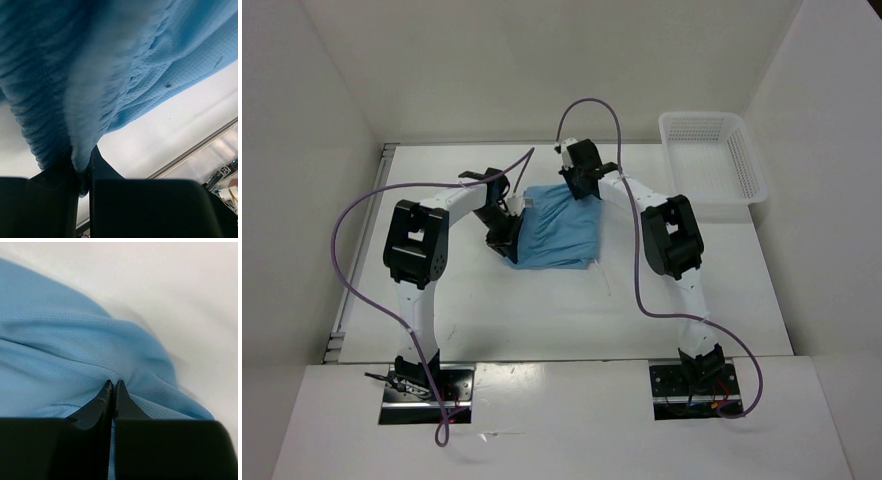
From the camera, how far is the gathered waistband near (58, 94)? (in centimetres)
9.5cm

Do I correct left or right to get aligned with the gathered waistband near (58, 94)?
Left

